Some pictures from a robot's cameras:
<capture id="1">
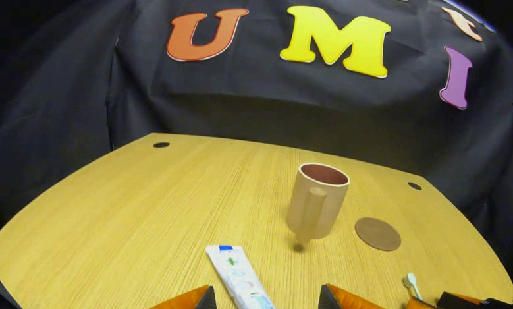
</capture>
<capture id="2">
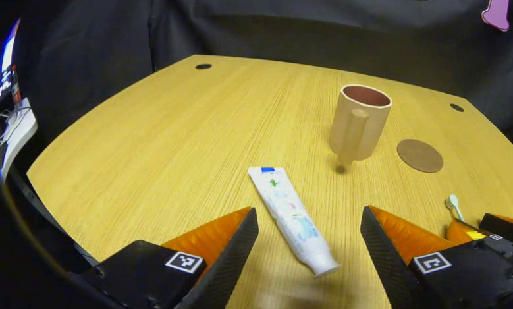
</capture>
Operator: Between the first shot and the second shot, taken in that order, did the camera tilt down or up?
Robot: down
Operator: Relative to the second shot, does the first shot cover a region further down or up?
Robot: up
